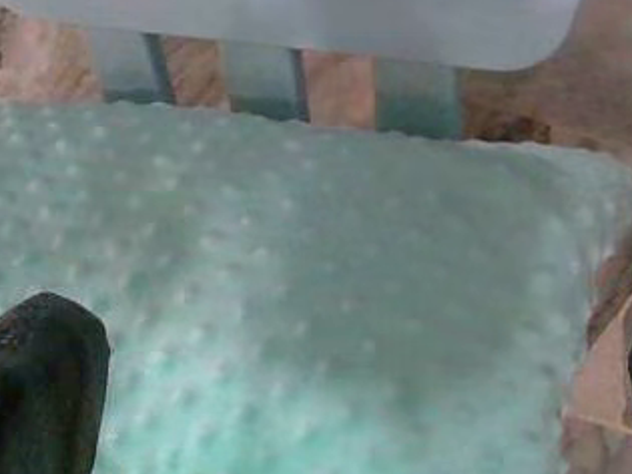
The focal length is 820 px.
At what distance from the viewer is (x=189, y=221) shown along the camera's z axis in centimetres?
37.9

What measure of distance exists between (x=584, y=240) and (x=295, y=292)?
130mm

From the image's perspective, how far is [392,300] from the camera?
1.118 ft

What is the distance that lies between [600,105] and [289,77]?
0.59m

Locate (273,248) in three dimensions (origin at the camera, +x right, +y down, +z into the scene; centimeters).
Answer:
(-1.8, 0.6, 36.3)

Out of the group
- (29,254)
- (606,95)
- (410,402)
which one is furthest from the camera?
(606,95)

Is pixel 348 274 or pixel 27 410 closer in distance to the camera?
pixel 27 410

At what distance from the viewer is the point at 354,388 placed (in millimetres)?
324

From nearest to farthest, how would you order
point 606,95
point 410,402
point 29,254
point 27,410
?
point 27,410
point 410,402
point 29,254
point 606,95

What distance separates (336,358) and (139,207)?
12.6cm

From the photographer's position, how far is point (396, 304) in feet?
1.11

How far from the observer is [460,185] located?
379 millimetres

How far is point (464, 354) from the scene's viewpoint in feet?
1.07

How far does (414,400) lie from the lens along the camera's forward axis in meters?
0.32

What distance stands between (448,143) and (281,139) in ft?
0.27

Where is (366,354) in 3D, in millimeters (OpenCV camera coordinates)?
(20, 48, 329)

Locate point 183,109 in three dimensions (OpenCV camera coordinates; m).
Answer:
(-0.071, -0.067, 0.445)

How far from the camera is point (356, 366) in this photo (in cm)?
32.8

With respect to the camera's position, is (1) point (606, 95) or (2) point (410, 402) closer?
(2) point (410, 402)

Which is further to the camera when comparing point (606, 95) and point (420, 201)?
point (606, 95)

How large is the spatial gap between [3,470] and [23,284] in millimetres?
326

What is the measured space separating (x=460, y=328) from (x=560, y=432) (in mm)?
57

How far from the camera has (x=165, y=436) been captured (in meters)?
0.34
